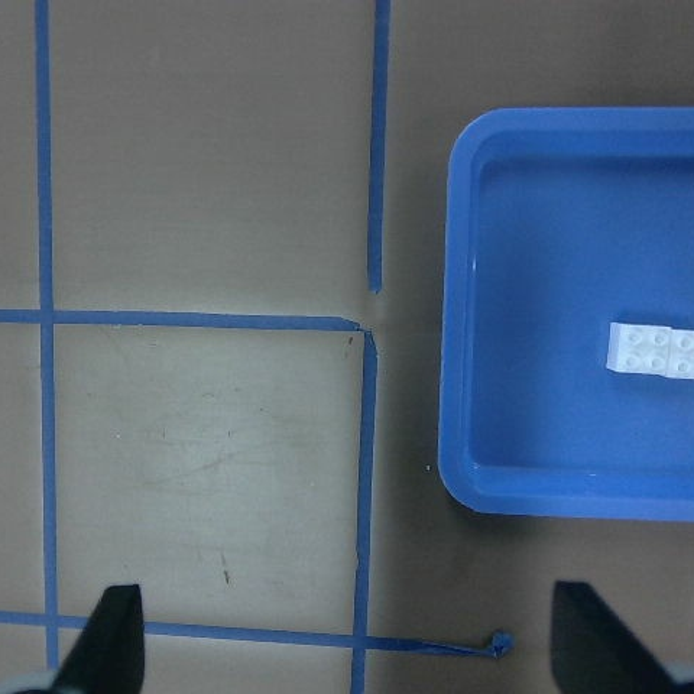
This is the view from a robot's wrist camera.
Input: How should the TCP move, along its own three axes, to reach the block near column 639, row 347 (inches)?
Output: 8.4 inches right; 1.1 inches up; 11.4 inches forward.
